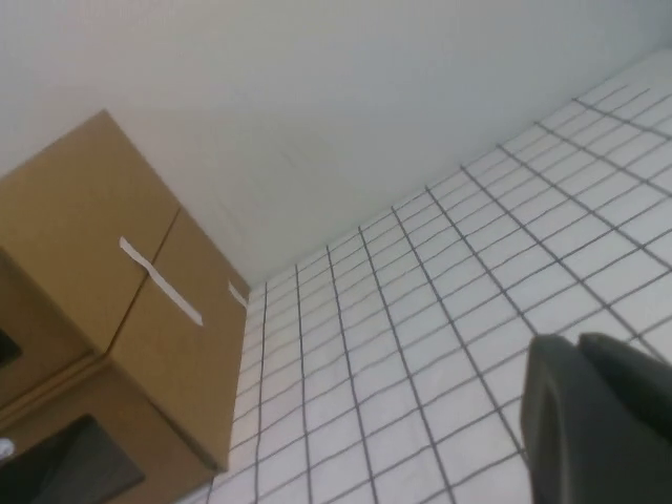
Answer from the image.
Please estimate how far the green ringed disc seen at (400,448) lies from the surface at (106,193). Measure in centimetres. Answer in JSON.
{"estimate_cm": null}
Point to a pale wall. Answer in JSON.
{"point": [368, 95]}
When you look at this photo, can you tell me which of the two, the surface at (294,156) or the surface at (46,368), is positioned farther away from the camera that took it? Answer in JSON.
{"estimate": "surface at (294,156)"}
